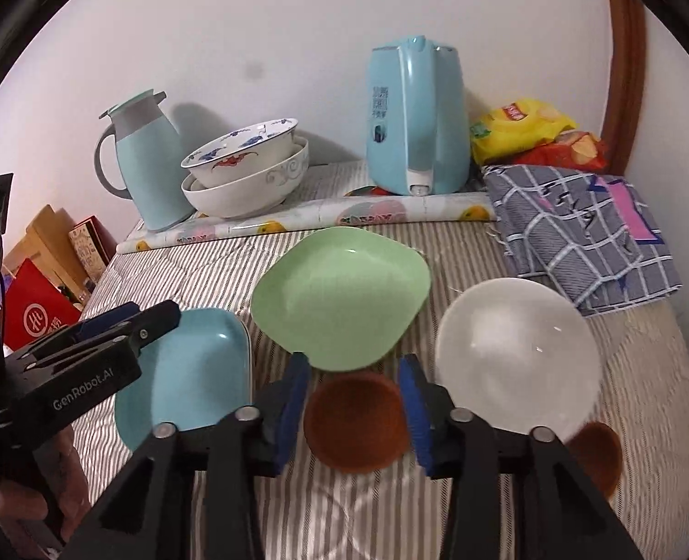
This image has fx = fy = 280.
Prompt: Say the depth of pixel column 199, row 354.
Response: approx. 9.3 in

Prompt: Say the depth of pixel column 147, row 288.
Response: approx. 13.2 in

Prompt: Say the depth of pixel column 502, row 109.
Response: approx. 13.2 in

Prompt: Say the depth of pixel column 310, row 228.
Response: approx. 13.4 in

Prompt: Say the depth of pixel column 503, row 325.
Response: approx. 7.5 in

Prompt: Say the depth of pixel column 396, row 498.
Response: approx. 5.9 in

